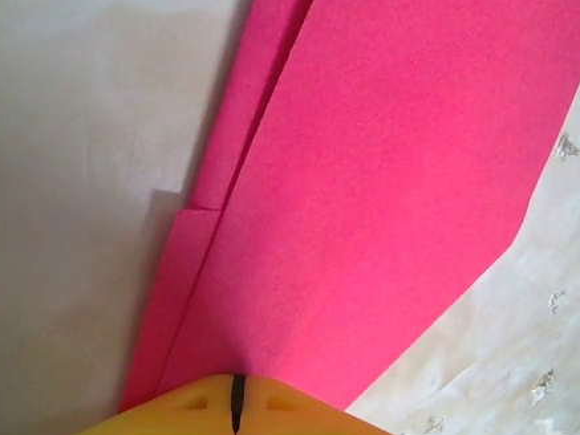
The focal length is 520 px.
[request] what depth is the paper at pixel (400,130) at
No need to be exact.
[reply] around 9 cm
[request] Can you tell how far the surface at (228,263) is from the camera? No need to be exact.
[reply] around 8 cm
[request] How far does the surface at (89,223) lie from the point of view of this shot? No need to be exact.
[reply] around 7 cm
[request] Which one is deeper in the image, the surface at (540,29) or the surface at (181,121)?
[reply] the surface at (540,29)
[request] please estimate depth for the surface at (377,192)
No need to be exact.
[reply] around 10 cm
[request] Distance, the surface at (228,263) to the surface at (413,27)? No need to be exact.
[reply] around 5 cm
[request] For the log: distance between the surface at (244,337) and the surface at (89,223)? No need to be exact.
[reply] around 4 cm
